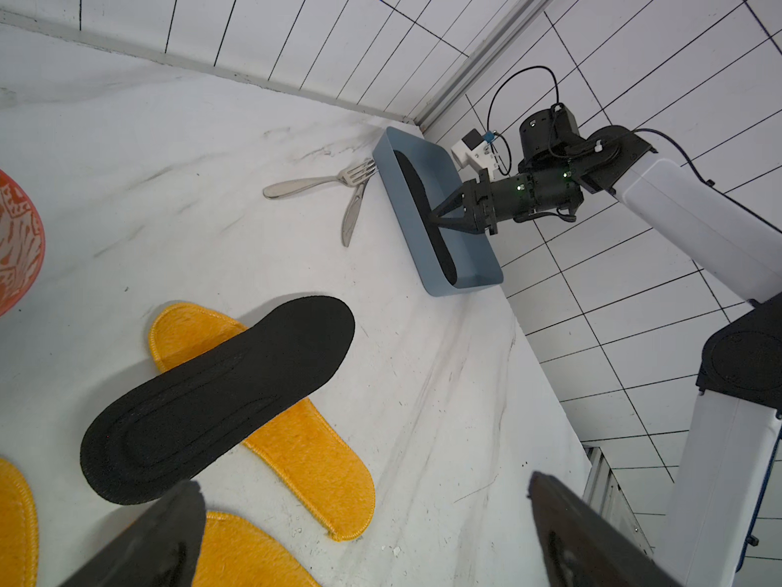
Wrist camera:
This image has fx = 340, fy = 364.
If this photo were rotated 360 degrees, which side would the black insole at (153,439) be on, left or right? left
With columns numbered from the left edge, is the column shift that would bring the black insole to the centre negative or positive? positive
